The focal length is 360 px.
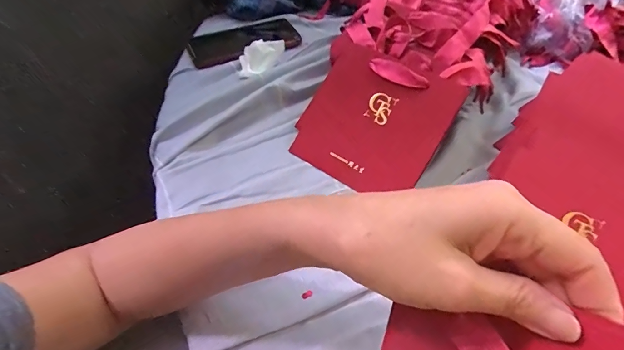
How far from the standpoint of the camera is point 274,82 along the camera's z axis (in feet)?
1.499

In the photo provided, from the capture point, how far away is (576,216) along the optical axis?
29.5 cm

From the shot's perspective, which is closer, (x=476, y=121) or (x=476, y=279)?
(x=476, y=279)

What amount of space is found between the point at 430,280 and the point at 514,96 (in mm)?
418

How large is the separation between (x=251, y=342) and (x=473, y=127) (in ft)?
1.113

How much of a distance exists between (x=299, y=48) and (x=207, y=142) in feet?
0.721

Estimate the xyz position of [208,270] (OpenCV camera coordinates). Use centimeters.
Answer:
(-6.0, 5.6, 20.8)

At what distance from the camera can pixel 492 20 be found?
44.7 cm

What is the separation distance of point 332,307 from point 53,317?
0.650 feet

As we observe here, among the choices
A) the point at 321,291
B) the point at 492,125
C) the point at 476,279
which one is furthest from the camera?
the point at 492,125

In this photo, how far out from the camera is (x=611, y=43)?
0.483m

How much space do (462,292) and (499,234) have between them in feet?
0.089

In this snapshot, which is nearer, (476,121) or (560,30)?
(476,121)

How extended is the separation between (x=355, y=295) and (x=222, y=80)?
0.340 m

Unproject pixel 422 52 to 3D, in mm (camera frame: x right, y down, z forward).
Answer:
(121, -135, 391)

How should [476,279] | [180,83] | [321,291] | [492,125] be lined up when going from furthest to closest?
[180,83] > [492,125] > [321,291] > [476,279]

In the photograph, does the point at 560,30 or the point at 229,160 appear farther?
the point at 560,30

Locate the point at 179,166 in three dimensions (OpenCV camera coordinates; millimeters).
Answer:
(-144, -10, 386)

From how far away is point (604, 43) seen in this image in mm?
482

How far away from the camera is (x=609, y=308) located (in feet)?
0.456

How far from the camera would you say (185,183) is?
39.0 cm

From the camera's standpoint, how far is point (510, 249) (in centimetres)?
14.4

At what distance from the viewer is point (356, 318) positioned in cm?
28.6
